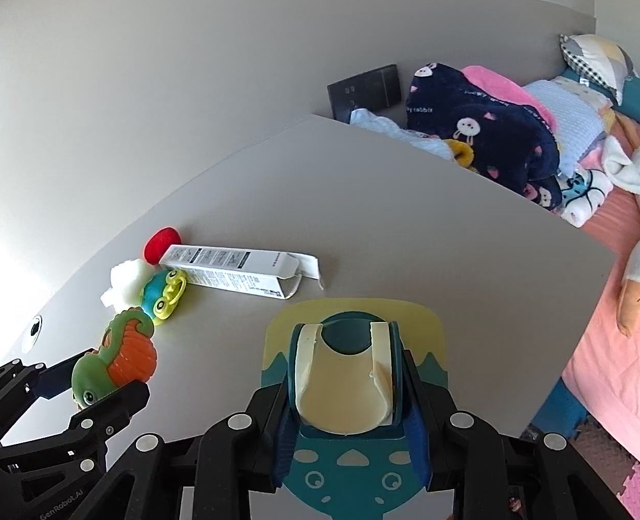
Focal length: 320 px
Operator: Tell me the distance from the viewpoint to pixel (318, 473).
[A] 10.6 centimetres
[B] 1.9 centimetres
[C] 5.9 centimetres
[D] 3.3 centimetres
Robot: A
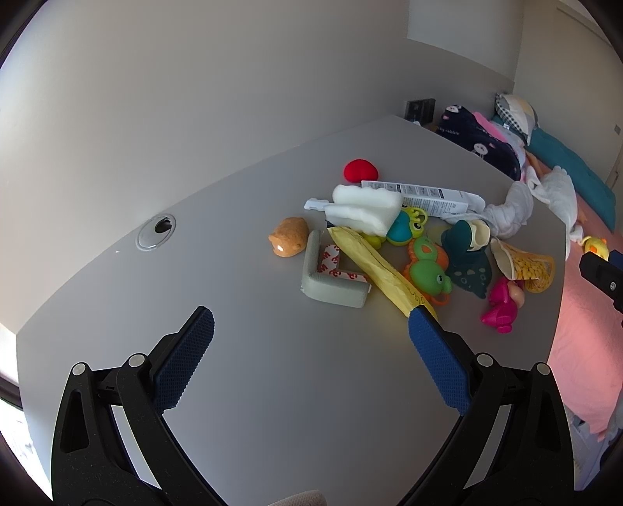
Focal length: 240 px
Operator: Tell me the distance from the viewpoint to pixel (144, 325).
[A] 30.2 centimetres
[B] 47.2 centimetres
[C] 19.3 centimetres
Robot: C
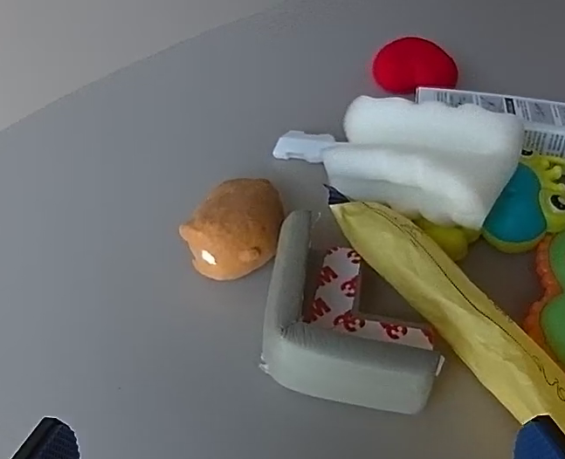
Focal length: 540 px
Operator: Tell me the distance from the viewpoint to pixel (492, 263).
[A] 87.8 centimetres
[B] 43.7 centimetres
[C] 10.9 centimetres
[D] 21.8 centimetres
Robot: D
